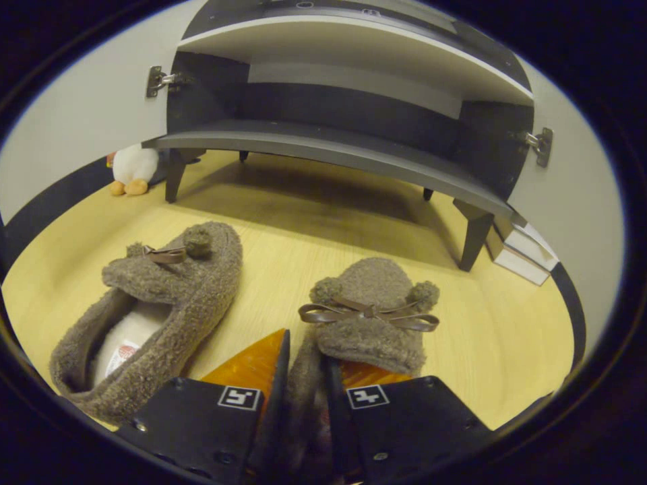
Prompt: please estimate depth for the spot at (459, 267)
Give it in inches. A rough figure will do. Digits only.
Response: 11

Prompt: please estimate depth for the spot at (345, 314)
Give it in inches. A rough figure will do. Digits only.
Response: 4

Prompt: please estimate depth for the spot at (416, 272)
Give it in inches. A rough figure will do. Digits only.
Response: 10

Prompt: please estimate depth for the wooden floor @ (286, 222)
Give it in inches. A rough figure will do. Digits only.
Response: 11

